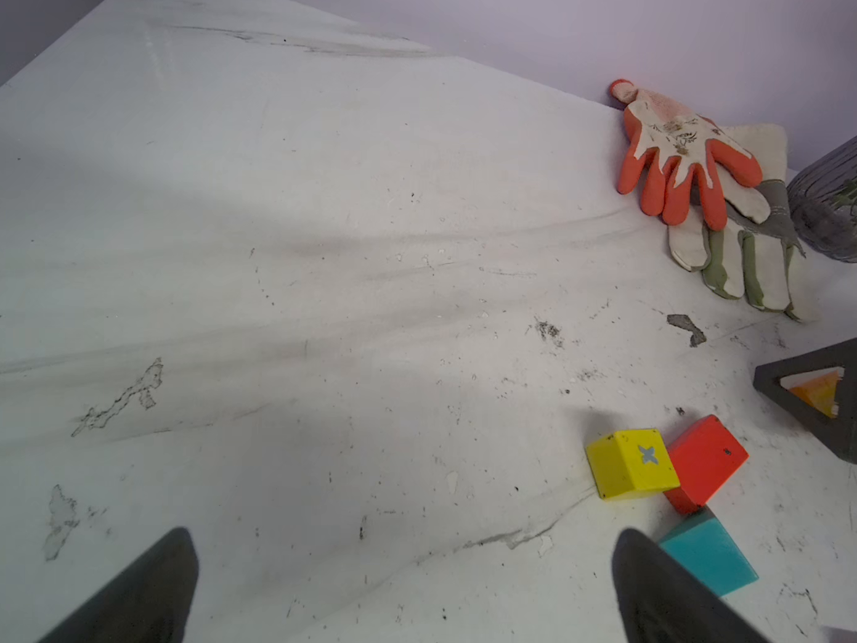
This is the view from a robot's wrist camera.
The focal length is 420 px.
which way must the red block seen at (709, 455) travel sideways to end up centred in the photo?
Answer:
left
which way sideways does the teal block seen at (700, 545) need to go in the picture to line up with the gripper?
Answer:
left
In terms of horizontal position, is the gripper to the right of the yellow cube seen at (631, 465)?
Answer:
no
